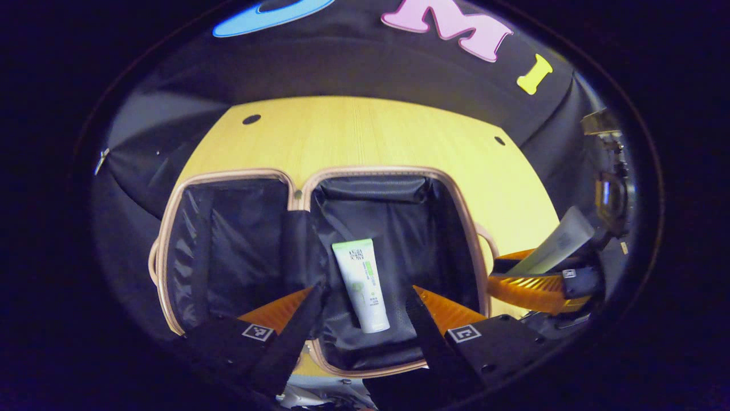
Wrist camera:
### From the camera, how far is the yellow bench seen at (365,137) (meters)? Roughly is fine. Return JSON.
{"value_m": 0.38}

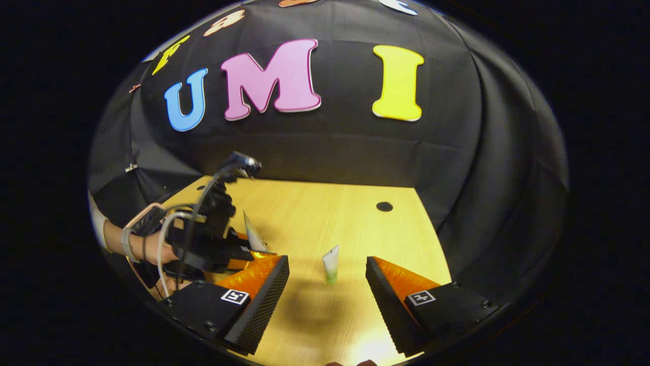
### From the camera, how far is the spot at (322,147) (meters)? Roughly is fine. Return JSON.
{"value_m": 0.52}

